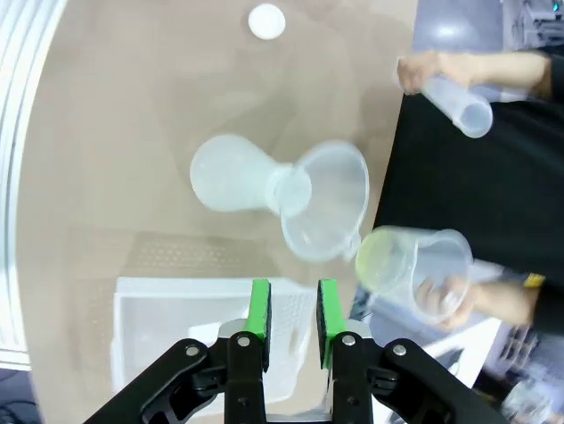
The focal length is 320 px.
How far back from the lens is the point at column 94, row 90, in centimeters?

Close to 31.7 centimeters.

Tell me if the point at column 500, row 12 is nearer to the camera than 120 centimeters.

nope

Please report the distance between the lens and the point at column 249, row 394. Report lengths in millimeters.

The depth is 80 millimeters.

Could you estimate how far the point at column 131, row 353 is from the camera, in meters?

The camera is 0.406 meters from the point at column 131, row 353.

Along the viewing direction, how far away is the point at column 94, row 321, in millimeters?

Looks like 370 millimeters.

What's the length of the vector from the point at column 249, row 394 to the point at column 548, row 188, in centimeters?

Around 54.2 centimeters.

